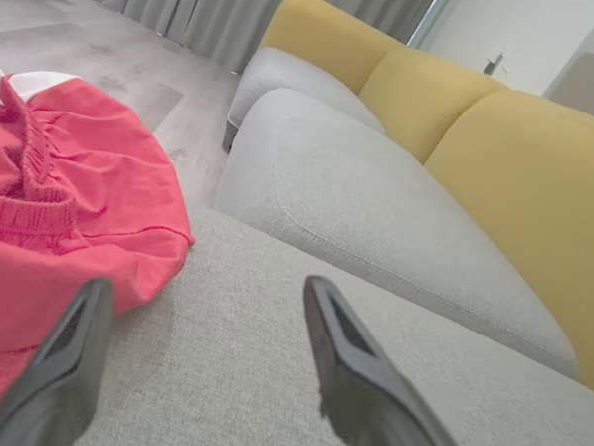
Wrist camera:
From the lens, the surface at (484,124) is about 1.55m away.
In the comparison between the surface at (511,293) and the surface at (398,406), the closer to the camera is the surface at (398,406).
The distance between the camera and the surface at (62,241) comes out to 0.23m.
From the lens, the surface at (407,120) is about 2.02m away.
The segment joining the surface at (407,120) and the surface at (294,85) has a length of 0.50m.
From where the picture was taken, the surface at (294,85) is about 1.78m away.
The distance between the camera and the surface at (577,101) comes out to 1.77m.
